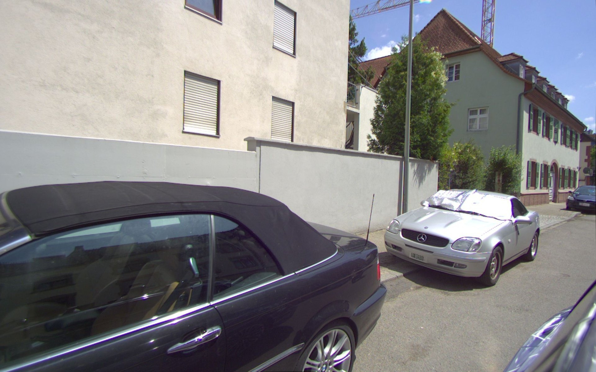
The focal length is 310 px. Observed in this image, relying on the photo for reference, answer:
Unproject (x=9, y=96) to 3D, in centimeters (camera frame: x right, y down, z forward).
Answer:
(-442, -129, 480)

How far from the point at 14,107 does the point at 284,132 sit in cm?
610

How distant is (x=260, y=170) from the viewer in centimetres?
554

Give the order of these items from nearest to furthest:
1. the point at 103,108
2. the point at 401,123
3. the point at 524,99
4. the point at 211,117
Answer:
the point at 103,108, the point at 211,117, the point at 401,123, the point at 524,99

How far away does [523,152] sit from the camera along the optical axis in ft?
59.3

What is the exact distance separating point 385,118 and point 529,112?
44.9 ft

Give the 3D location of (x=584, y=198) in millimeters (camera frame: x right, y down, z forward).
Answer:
(16176, 879, 17170)

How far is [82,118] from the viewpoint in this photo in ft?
18.0

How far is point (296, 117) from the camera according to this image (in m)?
9.59

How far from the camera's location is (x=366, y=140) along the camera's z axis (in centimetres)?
1281

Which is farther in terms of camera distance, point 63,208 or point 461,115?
point 461,115

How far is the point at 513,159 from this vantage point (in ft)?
51.6

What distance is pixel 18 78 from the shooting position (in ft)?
15.8

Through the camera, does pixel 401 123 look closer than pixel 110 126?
No

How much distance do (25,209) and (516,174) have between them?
19.0 metres

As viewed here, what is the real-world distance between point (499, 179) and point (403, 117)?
30.2 ft

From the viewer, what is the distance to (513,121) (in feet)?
60.5

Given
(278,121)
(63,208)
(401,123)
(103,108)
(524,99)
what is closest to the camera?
(63,208)

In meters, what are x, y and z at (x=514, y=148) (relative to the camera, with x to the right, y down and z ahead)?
(13.17, -1.96, 18.37)

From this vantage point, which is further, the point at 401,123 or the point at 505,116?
the point at 505,116

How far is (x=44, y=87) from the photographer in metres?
5.09

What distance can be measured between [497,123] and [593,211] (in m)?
6.90

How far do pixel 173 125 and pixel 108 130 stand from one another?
1283 mm
